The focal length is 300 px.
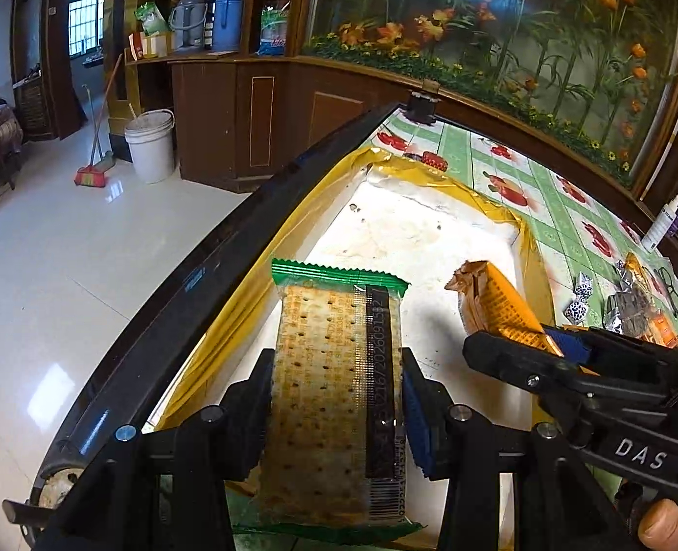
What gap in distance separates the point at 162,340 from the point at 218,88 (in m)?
1.383

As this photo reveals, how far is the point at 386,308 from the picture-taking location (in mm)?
113

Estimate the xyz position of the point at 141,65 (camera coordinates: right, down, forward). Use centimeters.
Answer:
(-113.2, -121.9, 113.8)

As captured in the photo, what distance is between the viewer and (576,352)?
0.116 metres

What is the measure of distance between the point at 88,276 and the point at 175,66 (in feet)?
3.534

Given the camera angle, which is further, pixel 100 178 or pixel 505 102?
pixel 100 178

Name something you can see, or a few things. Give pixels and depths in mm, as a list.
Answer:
- green-edged cracker packet (336, 388): 93 mm

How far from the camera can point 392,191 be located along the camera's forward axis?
298mm

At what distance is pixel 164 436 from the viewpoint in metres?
0.067

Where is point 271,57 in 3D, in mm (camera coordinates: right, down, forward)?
(-297, -971, 1063)

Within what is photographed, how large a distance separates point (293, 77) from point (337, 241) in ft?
4.161

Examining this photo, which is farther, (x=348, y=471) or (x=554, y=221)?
(x=554, y=221)

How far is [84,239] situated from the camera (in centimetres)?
112.9

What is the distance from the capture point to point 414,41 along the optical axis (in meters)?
0.941

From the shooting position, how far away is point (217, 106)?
1.180 metres

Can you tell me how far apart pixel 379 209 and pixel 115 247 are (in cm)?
138.9

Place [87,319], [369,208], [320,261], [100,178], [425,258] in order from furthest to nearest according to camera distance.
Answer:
[100,178], [87,319], [369,208], [425,258], [320,261]

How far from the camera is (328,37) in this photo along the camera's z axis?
1.044 m
